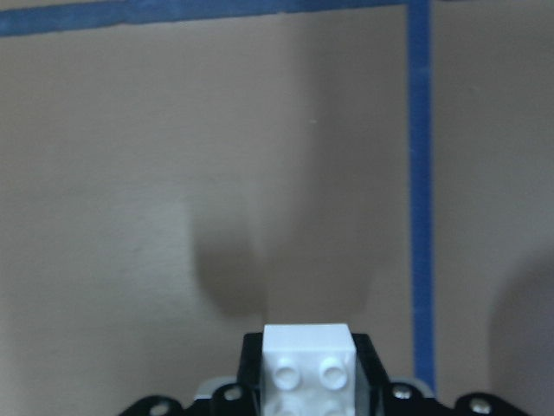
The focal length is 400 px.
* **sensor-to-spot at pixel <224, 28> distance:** 16.6cm.
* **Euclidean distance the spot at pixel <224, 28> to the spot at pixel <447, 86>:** 9.7cm.
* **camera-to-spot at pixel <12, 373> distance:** 18.3cm.
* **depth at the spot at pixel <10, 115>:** 16.8cm.
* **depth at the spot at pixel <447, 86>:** 17.2cm.
